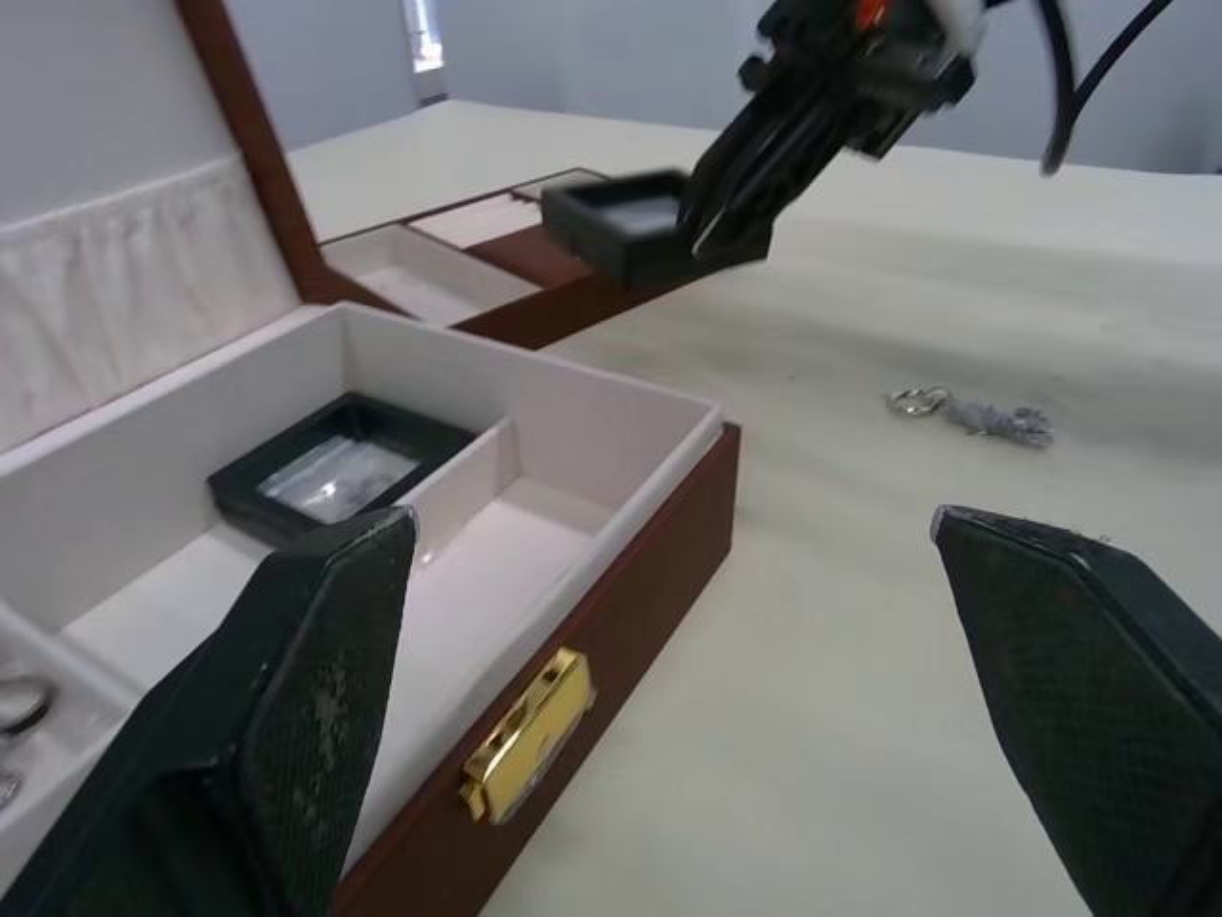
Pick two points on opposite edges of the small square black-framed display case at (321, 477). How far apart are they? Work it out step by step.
True size ≈ 7.5 cm
Edges: (239, 527), (422, 416)
Size in the image = sqrt((422 - 239)^2 + (527 - 416)^2) = 214 px
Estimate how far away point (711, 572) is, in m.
0.243
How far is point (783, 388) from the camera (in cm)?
33.7
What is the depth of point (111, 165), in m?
0.250
